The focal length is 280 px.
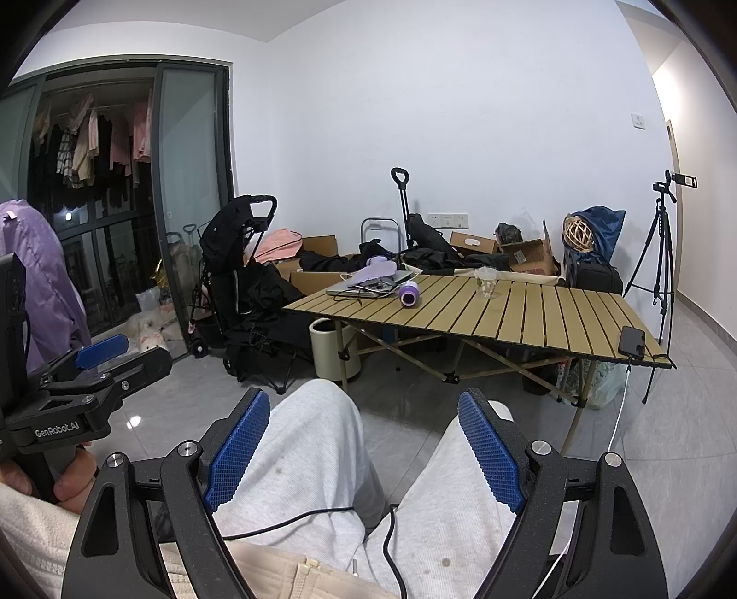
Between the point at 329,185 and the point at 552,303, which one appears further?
the point at 329,185

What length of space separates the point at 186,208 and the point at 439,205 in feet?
5.79

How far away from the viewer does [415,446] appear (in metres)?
0.92

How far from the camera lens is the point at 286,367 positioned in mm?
1488

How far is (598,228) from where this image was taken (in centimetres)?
98.9

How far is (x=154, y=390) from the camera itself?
137.2cm

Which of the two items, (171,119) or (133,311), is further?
(133,311)

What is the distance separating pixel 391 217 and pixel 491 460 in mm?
1848

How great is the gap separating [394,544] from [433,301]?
2.408ft

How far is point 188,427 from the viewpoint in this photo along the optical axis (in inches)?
42.13

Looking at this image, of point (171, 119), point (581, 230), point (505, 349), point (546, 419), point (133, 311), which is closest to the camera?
point (505, 349)

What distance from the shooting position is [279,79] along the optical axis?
70.41 inches

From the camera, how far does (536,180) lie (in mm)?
1240

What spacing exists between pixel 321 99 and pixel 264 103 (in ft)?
1.99

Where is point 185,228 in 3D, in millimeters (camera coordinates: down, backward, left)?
(-614, -1707, 1300)

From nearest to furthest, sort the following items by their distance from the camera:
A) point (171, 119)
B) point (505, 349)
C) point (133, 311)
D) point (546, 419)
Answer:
point (505, 349) < point (546, 419) < point (171, 119) < point (133, 311)

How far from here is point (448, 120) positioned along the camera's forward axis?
4.522 feet

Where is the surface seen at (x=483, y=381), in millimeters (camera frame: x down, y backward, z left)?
(317, -1214, -555)

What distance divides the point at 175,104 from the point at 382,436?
100.23 inches

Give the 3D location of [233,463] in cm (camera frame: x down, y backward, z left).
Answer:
(5.5, -8.5, 4.7)

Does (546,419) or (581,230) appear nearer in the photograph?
(546,419)

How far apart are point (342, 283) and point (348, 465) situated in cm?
84.0

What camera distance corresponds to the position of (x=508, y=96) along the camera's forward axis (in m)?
1.13
